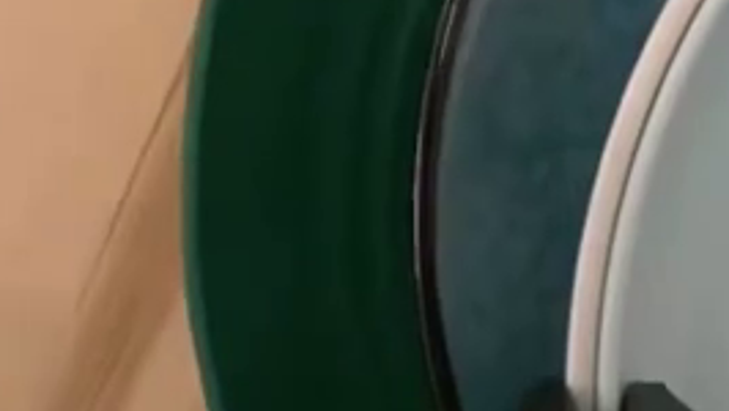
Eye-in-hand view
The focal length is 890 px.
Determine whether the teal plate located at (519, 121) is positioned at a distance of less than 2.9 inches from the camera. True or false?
false
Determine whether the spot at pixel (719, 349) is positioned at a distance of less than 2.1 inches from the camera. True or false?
false
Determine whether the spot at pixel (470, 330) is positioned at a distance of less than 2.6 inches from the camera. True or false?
false
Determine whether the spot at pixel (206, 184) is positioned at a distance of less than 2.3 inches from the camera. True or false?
false
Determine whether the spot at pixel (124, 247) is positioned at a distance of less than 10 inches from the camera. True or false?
true
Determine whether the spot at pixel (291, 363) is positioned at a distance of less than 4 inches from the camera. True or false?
false
